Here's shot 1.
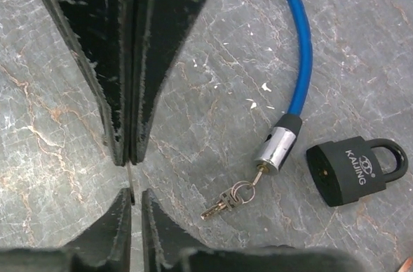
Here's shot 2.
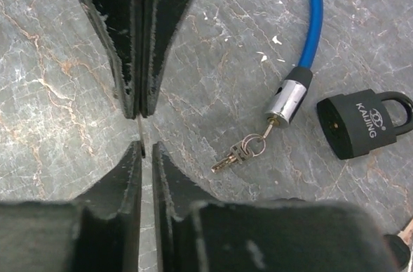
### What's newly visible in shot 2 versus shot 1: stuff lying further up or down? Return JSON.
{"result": "down"}

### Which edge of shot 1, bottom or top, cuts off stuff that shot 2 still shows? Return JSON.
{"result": "bottom"}

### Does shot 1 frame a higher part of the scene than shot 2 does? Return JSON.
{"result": "yes"}

